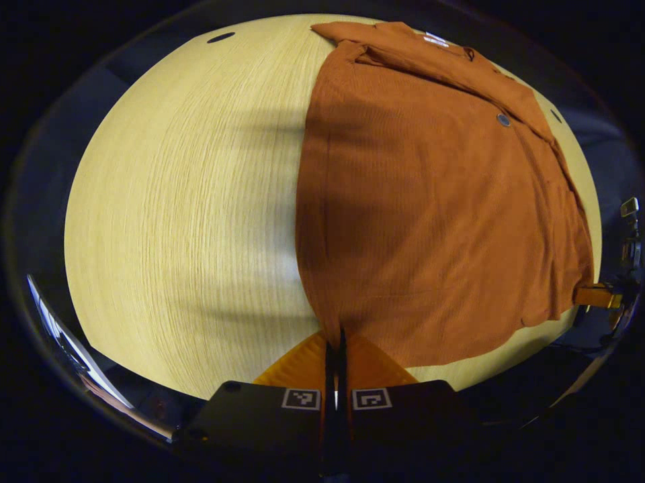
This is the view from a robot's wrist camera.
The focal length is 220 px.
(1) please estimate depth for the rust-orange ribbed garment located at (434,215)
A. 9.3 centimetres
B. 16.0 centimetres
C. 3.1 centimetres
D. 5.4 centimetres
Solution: B
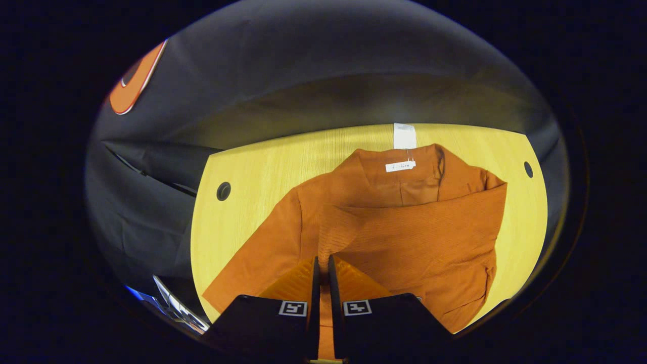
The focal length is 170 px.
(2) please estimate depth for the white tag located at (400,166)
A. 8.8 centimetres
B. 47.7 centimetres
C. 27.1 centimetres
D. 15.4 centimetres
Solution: C
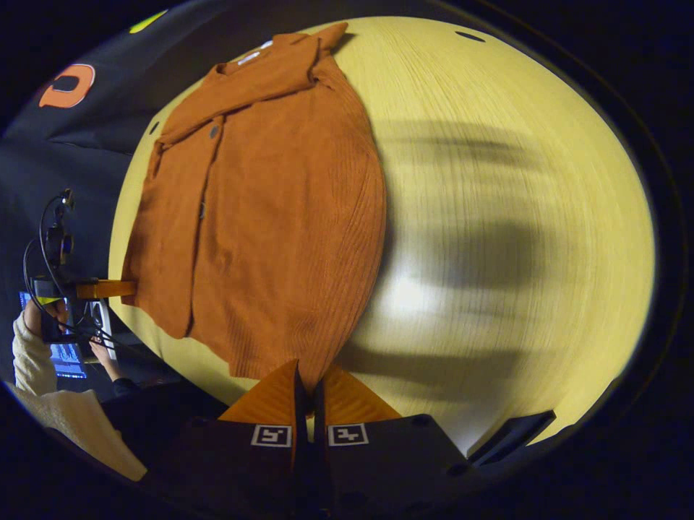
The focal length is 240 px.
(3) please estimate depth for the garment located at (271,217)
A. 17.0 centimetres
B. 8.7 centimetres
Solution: A
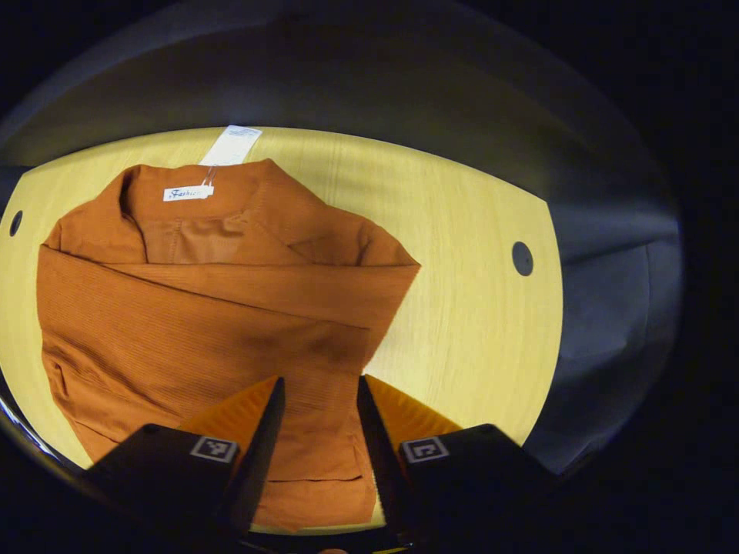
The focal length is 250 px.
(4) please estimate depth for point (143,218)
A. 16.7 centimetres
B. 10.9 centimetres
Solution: A
